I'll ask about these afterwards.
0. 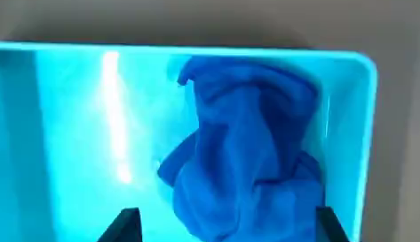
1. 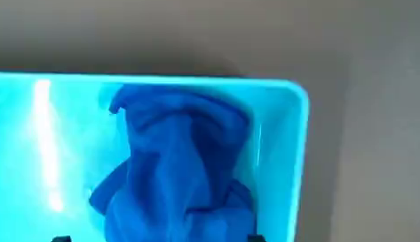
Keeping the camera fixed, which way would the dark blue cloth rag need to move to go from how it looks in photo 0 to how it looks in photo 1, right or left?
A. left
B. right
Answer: A
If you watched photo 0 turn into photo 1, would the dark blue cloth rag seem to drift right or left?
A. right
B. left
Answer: B
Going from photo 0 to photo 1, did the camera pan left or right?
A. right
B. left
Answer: A
